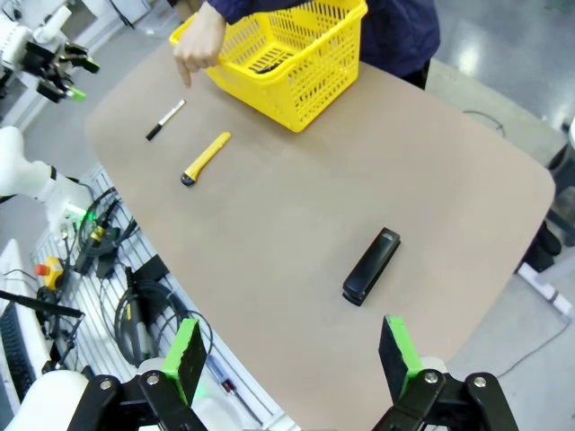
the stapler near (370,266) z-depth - 0.438 m
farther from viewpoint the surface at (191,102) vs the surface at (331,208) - the surface at (191,102)
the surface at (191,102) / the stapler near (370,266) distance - 0.673 m
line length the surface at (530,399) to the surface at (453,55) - 1.786 m
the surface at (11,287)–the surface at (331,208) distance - 0.999 m
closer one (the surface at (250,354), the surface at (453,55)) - the surface at (250,354)
